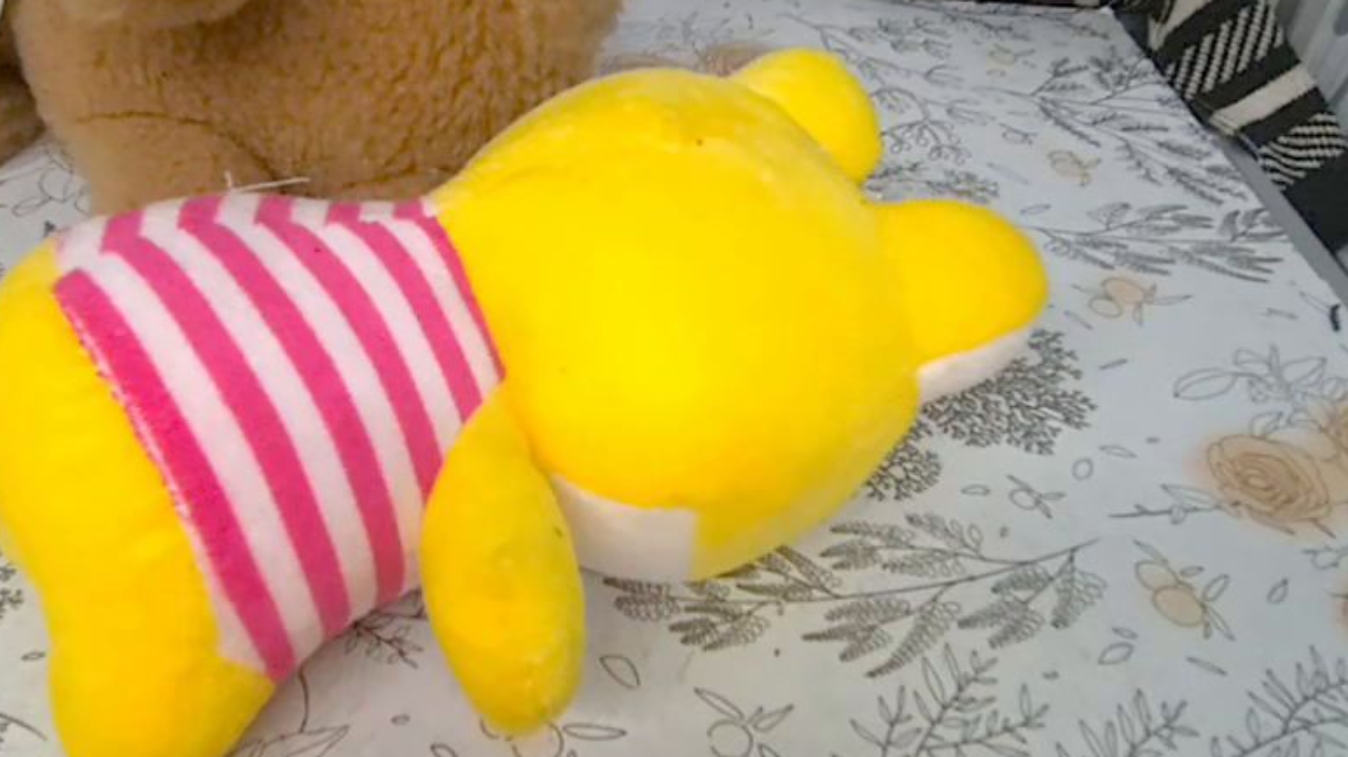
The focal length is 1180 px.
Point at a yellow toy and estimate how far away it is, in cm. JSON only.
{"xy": [602, 362], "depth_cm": 19.6}
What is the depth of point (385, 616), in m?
0.236
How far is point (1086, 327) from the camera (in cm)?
31.6
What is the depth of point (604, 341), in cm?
19.7
